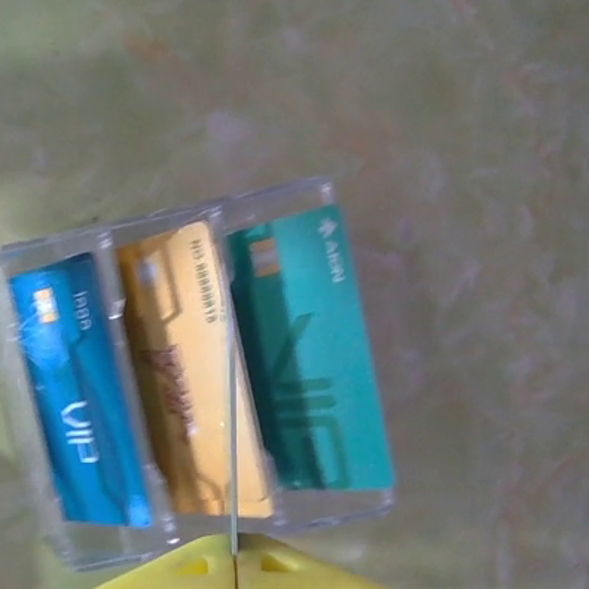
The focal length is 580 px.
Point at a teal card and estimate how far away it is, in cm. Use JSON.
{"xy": [298, 305], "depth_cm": 17.6}
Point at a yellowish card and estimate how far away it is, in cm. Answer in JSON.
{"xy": [176, 310], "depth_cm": 18.1}
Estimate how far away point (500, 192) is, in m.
0.246
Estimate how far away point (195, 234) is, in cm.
17.2
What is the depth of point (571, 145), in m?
0.251
